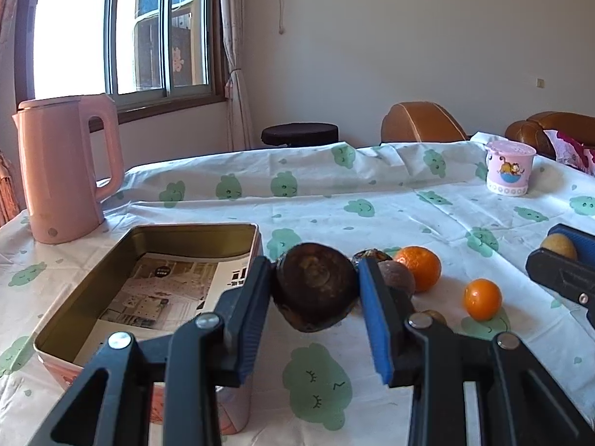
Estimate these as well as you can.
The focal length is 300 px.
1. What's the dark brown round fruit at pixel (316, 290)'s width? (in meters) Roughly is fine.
0.03 m
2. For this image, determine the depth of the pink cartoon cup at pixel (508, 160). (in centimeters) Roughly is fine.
43 cm
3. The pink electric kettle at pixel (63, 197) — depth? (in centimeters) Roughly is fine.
32 cm
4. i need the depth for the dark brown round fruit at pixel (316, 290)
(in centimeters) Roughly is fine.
11 cm
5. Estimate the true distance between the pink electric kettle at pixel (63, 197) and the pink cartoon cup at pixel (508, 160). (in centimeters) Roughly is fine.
71 cm
